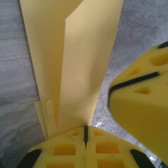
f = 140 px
With respect to the gripper tips, the lateral displacement of the paper @ (74, 56) is 5mm to the left.
The up/down move of the end effector in its own frame that lines it up with the paper @ (74, 56) is 55mm up.
